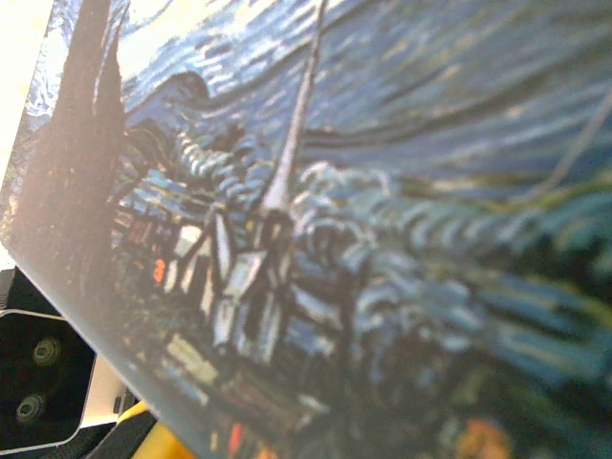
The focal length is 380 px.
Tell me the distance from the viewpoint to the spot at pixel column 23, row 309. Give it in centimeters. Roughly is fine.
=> approx. 13 cm
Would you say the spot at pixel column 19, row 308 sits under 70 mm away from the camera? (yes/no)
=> no
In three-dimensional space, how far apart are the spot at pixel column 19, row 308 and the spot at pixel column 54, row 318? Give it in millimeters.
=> approx. 15 mm
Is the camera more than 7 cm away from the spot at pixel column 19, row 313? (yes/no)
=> yes
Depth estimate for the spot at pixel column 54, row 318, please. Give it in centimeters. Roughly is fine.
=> approx. 14 cm
